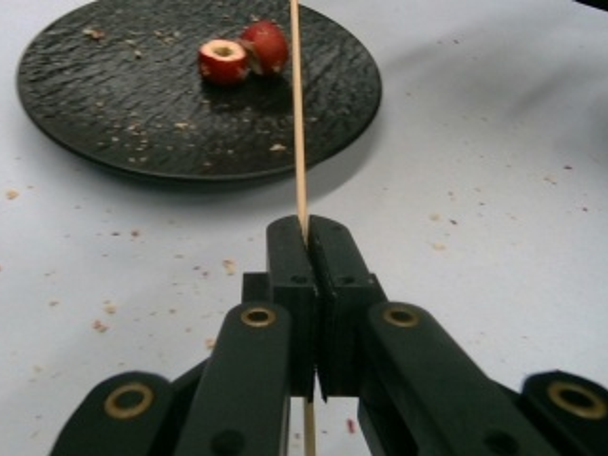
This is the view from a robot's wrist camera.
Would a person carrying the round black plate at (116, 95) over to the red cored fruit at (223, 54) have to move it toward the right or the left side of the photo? Right.
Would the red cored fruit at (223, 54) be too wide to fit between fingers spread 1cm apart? Yes.
